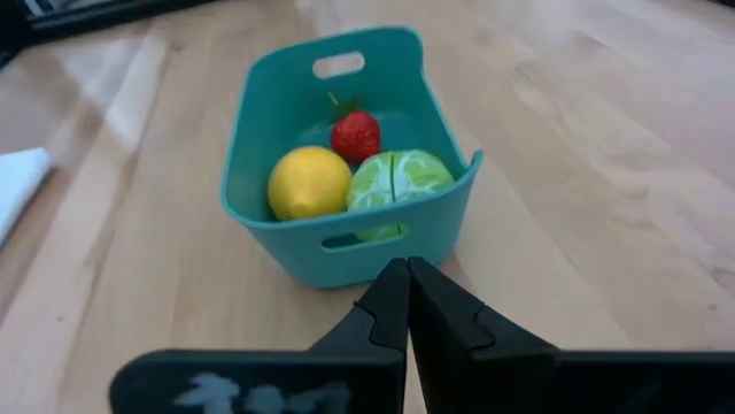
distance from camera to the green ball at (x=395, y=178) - 6.4 in
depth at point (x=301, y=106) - 10.0 in
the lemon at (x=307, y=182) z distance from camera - 6.8 in
